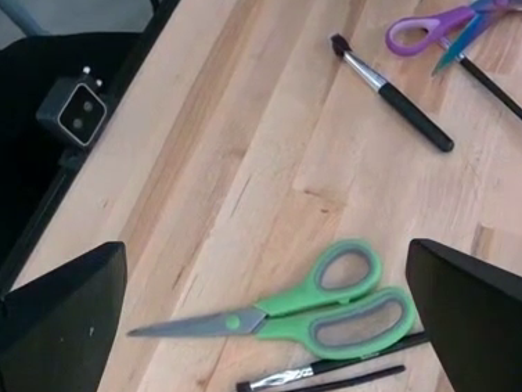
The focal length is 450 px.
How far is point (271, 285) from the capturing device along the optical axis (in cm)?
31.9

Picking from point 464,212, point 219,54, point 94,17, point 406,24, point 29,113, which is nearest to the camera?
point 464,212

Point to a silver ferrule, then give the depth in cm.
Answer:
[366,72], 36.8 cm

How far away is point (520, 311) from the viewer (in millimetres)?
79

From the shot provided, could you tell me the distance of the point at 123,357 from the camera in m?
0.316

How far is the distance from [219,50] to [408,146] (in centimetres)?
19.4

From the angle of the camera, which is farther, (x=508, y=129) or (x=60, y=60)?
(x=60, y=60)

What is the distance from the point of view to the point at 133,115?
406 mm

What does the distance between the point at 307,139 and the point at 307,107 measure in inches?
1.21

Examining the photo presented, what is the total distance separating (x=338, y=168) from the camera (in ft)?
1.139

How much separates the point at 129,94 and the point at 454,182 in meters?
0.289

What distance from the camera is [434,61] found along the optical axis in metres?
0.369

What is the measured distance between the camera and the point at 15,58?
2.217 ft

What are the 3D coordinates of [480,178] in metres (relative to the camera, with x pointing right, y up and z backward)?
(0.154, 0.013, -0.324)

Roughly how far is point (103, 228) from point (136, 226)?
0.030 m

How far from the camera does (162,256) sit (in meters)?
0.343

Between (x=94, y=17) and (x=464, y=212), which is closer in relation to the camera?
(x=464, y=212)

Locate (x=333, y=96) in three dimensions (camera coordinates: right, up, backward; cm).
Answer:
(5.9, 8.2, -37.4)
